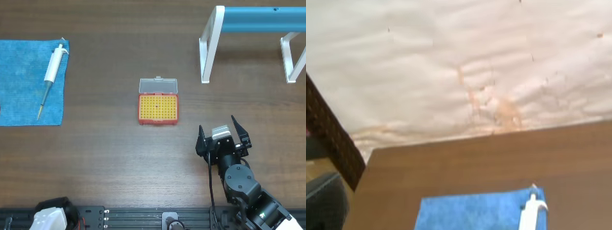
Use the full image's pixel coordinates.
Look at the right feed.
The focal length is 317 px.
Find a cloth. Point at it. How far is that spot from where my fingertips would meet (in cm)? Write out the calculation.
Where the fingertips would meet: pixel (489, 191), depth ≈ 9.6 cm
Cloth: pixel (467, 219), depth ≈ 69.1 cm
Ahead = object depth − fingertip depth = 69.1 − 9.6 = 59.5 cm
Right of the fingertips ≈ -4.8 cm
Down from the fingertips ≈ 28.3 cm
Total distance = √(ahead² + right² + down²) = √(59.5² + (-4.8)² + 28.3²) = 66.1 cm
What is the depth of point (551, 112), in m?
0.831
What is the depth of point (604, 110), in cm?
81.5
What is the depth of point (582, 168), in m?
0.735
